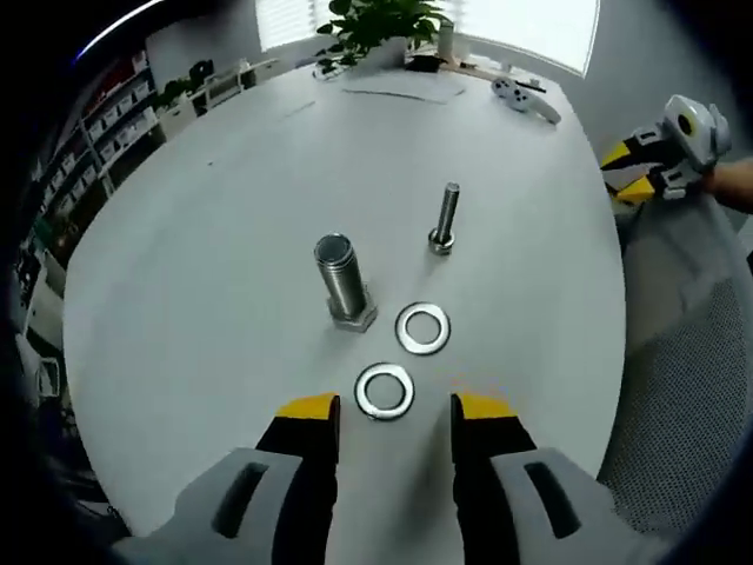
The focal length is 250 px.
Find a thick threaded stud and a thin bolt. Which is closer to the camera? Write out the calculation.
Thick threaded stud: pixel (341, 283), depth ≈ 12.0 cm
Thin bolt: pixel (445, 219), depth ≈ 16.3 cm
Compare the depths: 12.0 < 16.3
Closer: thick threaded stud
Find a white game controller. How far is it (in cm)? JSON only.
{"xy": [524, 97], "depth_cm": 36.8}
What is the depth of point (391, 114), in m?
0.337
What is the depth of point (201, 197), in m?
0.248
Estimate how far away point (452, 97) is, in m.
0.407
